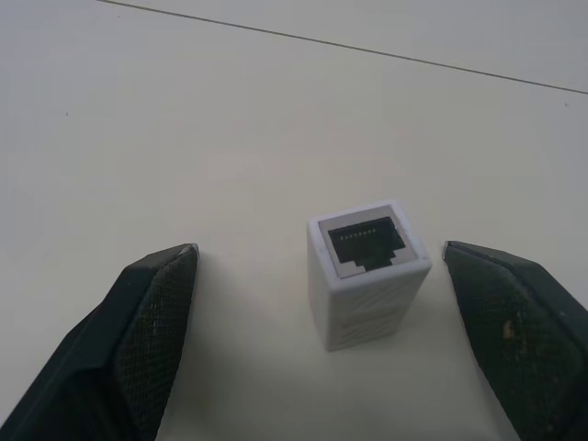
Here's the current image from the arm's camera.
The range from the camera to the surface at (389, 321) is 3.5 inches.
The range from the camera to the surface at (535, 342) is 2.5 inches.
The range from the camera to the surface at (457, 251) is 3.7 inches.
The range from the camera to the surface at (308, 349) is 3.7 inches.
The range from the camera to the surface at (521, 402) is 2.6 inches.
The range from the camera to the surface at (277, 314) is 3.9 inches.
